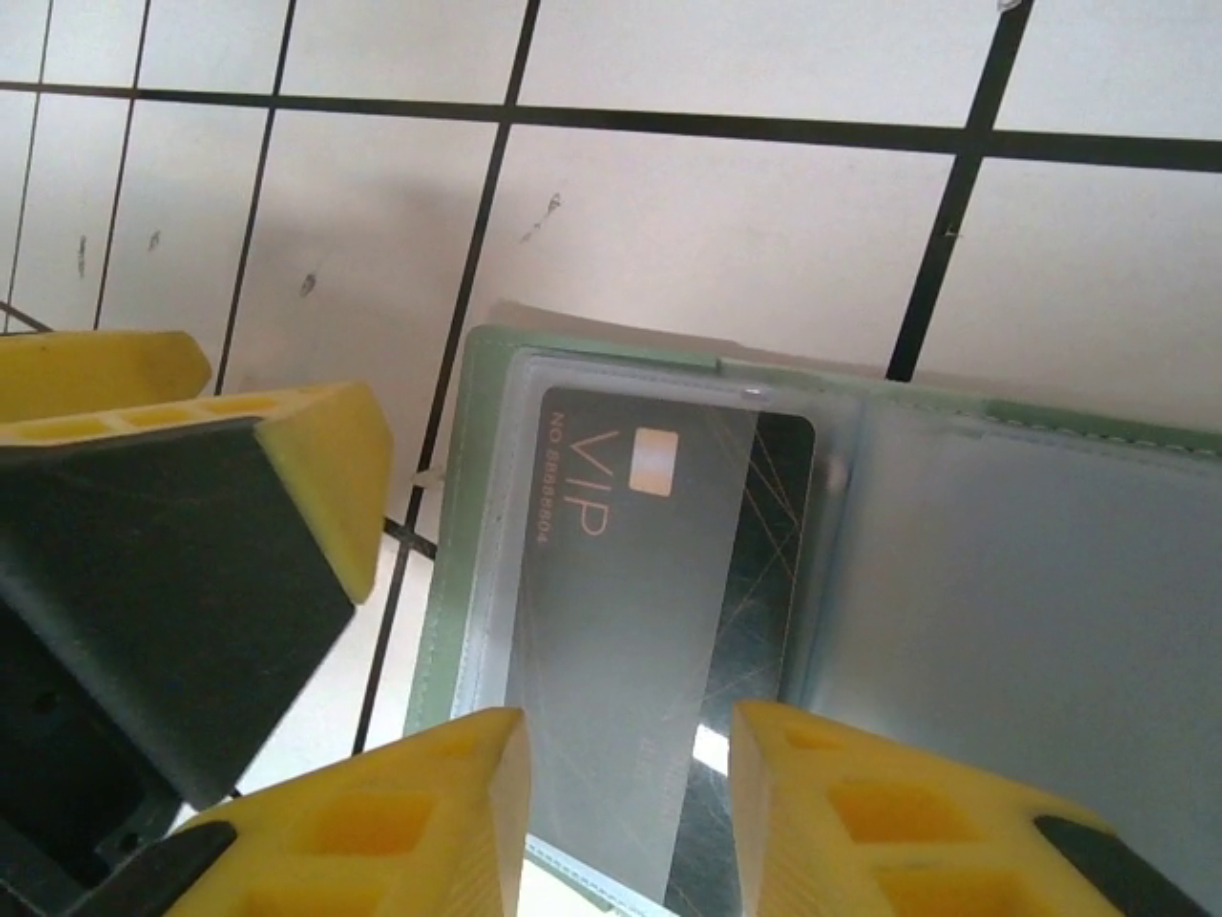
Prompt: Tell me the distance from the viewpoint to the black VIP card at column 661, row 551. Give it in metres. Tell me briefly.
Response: About 0.133 meters from the camera.

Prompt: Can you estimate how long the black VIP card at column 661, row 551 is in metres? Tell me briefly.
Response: Estimated 0.087 meters.

